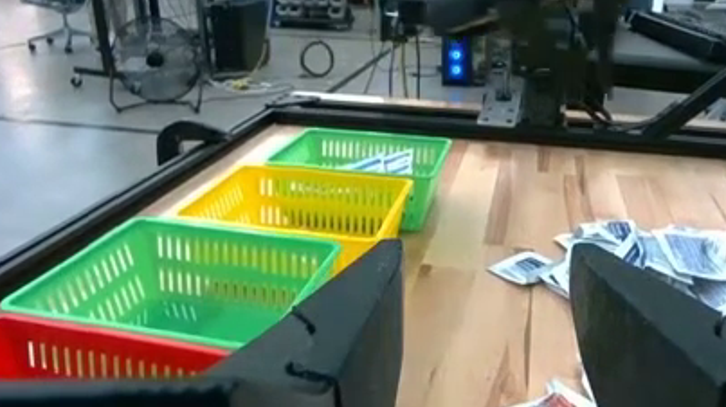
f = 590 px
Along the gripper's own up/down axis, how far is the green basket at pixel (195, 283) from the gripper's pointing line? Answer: 159 millimeters down.
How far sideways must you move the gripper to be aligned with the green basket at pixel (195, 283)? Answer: 179 millimeters left.
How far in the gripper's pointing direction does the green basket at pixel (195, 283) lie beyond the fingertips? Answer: 251 millimeters.
